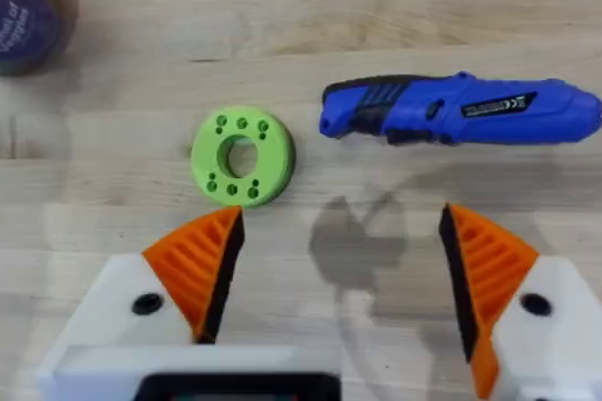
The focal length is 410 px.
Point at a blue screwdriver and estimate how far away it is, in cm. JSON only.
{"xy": [459, 109], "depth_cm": 27.7}
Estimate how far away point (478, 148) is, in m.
0.331
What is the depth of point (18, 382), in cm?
41.1
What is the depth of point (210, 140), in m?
0.354
